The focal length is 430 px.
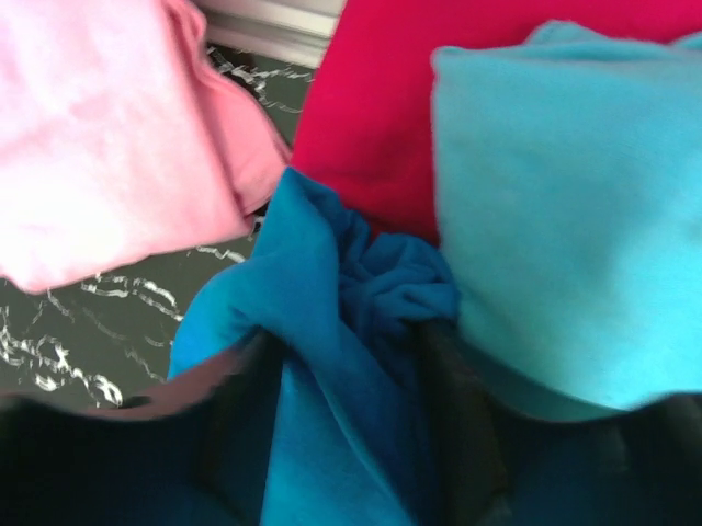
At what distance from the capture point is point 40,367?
339mm

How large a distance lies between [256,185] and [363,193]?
0.230ft

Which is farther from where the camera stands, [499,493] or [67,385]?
[67,385]

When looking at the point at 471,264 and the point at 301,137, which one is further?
the point at 301,137

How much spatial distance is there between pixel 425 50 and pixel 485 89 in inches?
1.82

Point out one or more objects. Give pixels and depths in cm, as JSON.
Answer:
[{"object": "magenta-red t-shirt", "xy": [378, 104], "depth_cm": 16.3}]

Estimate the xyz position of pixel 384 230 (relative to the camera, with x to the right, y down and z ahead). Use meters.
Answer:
(0.011, -0.014, 0.165)

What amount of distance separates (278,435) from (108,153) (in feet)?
0.58

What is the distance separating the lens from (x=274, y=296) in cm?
11.8

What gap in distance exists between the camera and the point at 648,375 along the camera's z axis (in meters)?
0.11

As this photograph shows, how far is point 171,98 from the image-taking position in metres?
0.20

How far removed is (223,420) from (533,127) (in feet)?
0.33

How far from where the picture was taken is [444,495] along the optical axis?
0.10m

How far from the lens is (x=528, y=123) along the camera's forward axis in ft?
0.37

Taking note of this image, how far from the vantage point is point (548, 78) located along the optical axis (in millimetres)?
111

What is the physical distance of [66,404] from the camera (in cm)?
33.8

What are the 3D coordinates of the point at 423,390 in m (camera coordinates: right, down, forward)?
(0.021, 0.037, 0.130)

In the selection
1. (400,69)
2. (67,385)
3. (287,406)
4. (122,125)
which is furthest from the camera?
(67,385)
